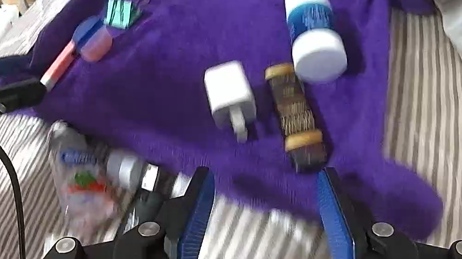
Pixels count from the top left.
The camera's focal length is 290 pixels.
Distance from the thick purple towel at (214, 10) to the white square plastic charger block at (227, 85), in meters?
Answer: 0.118
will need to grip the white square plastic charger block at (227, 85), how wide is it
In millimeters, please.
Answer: 26
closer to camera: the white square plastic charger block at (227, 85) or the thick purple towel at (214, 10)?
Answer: white square plastic charger block
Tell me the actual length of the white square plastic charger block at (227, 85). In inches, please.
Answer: 2.0
